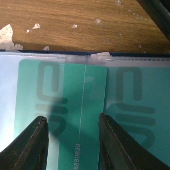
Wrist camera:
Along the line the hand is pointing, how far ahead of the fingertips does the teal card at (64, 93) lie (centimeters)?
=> I'd say 1.1cm.
